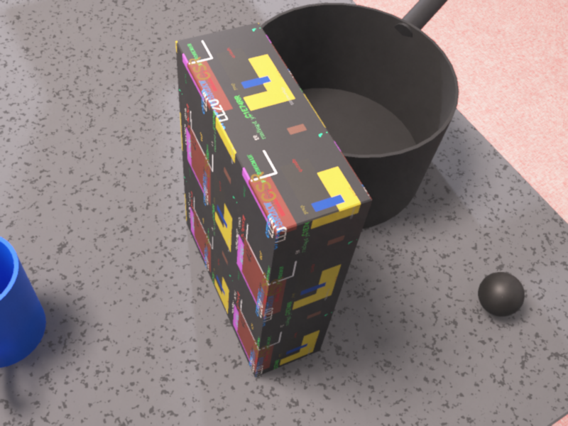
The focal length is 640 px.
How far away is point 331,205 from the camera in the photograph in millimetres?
362

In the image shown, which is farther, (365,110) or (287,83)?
(365,110)

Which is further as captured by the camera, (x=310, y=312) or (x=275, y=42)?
(x=275, y=42)

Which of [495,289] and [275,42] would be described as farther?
[275,42]

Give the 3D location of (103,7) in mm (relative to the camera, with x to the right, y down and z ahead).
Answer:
(-219, -249, 776)

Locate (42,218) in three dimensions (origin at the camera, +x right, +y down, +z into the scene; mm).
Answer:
(-226, 5, 598)

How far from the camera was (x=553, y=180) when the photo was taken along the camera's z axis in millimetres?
1920

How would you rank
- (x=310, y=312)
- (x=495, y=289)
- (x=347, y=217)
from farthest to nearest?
(x=495, y=289) → (x=310, y=312) → (x=347, y=217)

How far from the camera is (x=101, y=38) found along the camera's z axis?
744mm

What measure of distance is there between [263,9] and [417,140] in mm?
271

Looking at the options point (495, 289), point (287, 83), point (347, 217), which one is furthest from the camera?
point (495, 289)

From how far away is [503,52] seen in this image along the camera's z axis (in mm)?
2238

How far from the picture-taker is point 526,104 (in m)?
2.098

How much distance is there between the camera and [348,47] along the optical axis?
2.227ft

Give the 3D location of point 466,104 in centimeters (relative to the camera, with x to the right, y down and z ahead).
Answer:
(59.2, -35.3, 207.5)

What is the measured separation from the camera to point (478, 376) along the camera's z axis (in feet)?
1.797

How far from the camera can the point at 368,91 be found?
0.716 meters

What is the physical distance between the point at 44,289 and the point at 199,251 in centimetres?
13.8

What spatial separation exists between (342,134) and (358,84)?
68 mm

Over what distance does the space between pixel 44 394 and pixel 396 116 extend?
450mm

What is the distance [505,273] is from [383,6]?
6.360ft

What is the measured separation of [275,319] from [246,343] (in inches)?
3.23

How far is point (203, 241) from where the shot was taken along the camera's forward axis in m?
0.555
